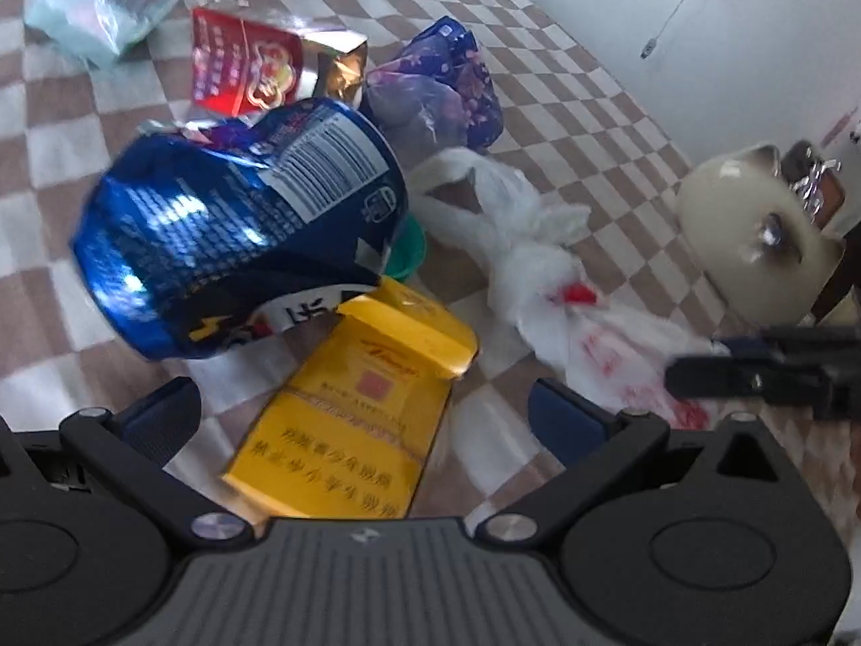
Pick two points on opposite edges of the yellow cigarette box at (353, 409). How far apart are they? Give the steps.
Actual size: about 5.0 cm
Endpoints: (294, 373), (428, 455)
Size in pixels = sqrt((428 - 294)^2 + (455 - 373)^2) = 157 px
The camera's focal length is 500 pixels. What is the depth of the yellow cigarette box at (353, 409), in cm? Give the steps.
Depth = focal length * actual size / size in pixels = 500 * 5.0 / 157 = 15.9 cm
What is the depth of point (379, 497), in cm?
13.1
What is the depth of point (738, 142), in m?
0.82
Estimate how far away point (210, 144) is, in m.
0.15
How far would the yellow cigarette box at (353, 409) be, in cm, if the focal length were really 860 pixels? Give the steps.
Depth = focal length * actual size / size in pixels = 860 * 5.0 / 157 = 27.4 cm
